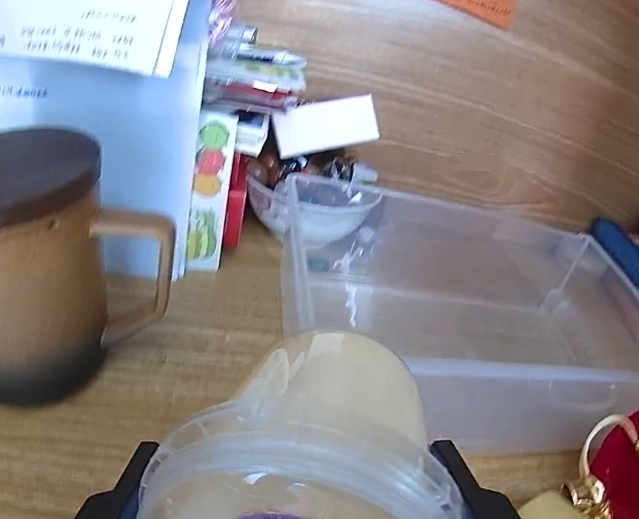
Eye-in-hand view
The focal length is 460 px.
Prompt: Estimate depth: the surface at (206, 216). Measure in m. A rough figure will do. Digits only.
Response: 0.29

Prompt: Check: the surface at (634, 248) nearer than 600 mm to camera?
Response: Yes

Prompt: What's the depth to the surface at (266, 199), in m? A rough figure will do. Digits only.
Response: 0.32

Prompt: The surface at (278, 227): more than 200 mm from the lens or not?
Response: Yes

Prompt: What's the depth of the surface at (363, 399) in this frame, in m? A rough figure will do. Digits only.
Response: 0.11

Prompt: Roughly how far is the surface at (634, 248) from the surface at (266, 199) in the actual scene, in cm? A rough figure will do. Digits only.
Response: 38

